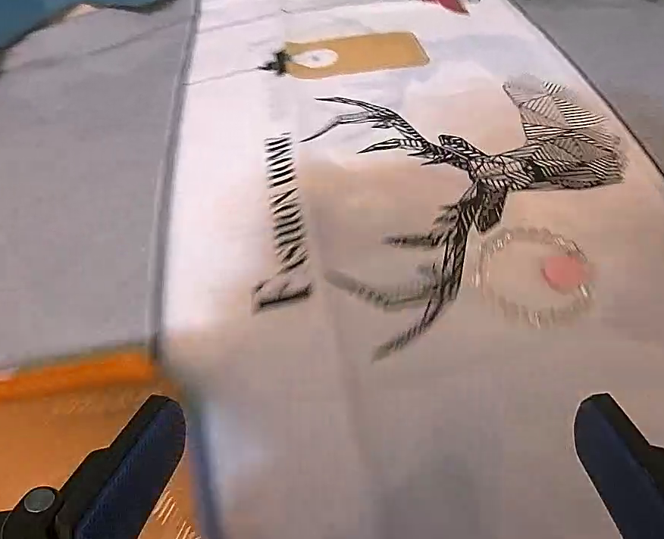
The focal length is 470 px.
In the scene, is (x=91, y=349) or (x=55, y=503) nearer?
(x=55, y=503)

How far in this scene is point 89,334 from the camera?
0.22 meters

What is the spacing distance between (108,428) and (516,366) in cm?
18.9

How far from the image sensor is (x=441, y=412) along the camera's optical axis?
0.605 feet

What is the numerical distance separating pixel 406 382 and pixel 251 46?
0.31 meters

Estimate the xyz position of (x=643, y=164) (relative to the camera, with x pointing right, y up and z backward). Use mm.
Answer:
(205, 70, -254)

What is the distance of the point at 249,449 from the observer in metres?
0.18

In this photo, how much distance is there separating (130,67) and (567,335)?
0.40m

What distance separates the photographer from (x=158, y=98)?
331 millimetres

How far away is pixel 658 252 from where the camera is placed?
216 mm

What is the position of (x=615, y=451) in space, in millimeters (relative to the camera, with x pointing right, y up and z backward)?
(58, -39, -79)

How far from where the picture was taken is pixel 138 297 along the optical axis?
23.1cm

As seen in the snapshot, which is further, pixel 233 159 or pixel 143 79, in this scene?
pixel 143 79

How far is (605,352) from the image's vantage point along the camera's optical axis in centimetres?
18.9

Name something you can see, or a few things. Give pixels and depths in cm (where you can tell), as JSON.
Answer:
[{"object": "white printed runner", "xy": [352, 466], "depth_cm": 17.6}, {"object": "orange tray", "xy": [3, 429], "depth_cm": 19.3}, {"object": "pale beaded bracelet", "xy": [534, 273]}]

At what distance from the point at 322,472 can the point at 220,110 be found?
0.25m

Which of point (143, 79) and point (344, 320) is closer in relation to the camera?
point (344, 320)

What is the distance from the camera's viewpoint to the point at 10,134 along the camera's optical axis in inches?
13.34
